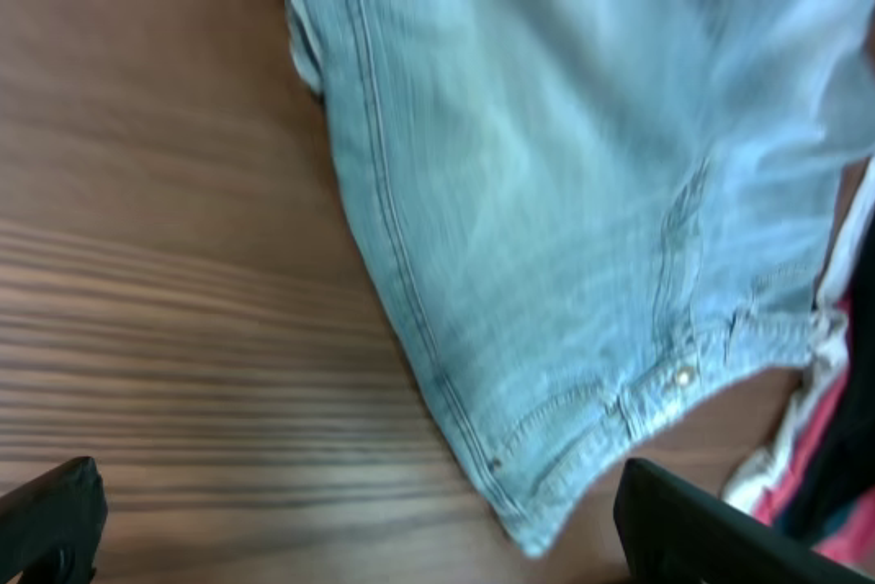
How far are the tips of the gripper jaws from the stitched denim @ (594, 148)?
29.0 cm
